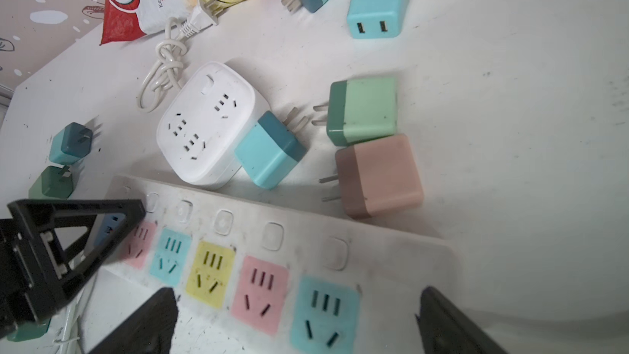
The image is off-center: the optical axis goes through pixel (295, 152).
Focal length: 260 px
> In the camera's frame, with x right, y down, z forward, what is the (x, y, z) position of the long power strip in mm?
[45, 51, 125]
